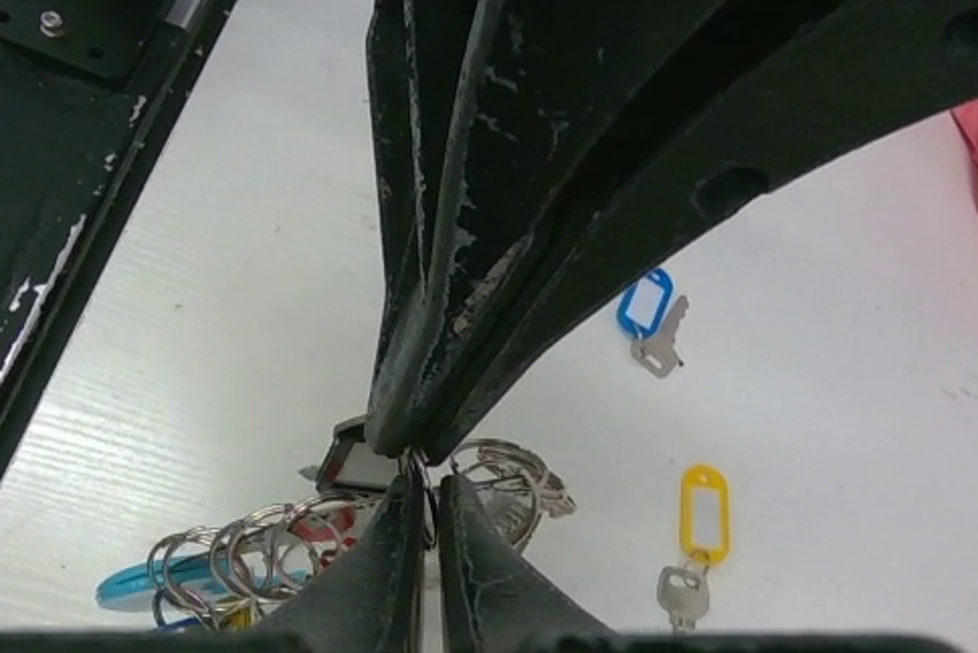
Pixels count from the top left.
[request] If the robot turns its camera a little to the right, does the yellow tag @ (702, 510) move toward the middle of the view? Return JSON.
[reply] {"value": "yes"}
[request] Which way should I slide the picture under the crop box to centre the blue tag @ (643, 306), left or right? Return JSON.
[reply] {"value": "left"}
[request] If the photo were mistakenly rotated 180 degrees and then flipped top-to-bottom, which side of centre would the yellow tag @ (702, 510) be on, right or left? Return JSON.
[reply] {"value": "left"}
